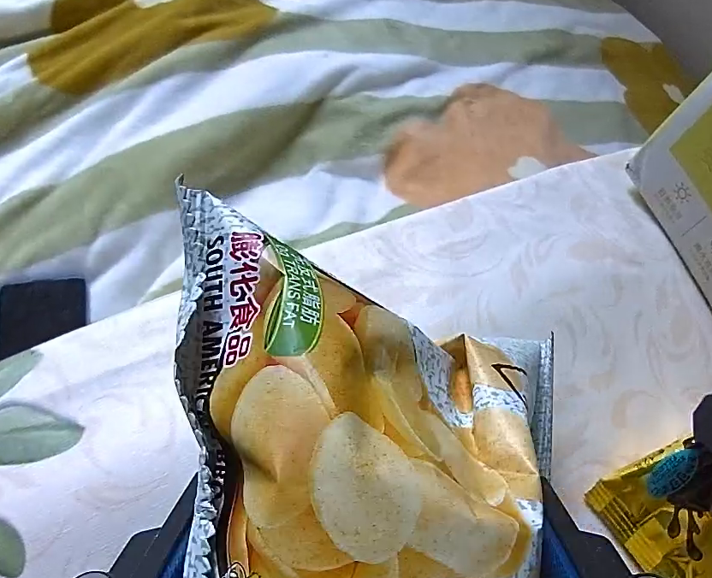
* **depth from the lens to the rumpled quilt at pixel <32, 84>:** 40.9 centimetres.
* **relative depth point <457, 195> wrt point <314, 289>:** 37.9 centimetres.
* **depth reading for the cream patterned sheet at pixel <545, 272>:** 21.2 centimetres.
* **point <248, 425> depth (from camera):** 7.4 centimetres.
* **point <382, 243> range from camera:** 20.6 centimetres.
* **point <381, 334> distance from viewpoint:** 9.0 centimetres.
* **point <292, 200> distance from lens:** 42.5 centimetres.
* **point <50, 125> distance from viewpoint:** 40.3 centimetres.
